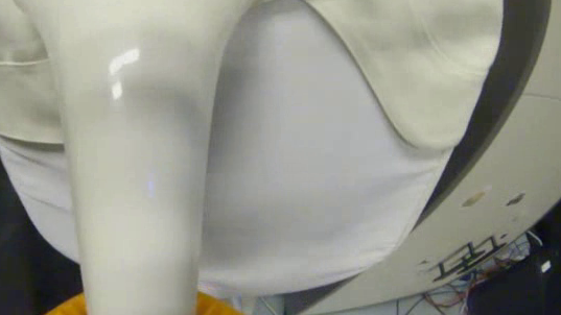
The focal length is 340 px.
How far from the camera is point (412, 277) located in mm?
556

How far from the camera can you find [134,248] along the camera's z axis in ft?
0.262

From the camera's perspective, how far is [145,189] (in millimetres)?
82

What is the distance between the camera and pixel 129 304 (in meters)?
0.079

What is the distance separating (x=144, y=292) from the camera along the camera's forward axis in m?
0.080

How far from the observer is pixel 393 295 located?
2.069ft
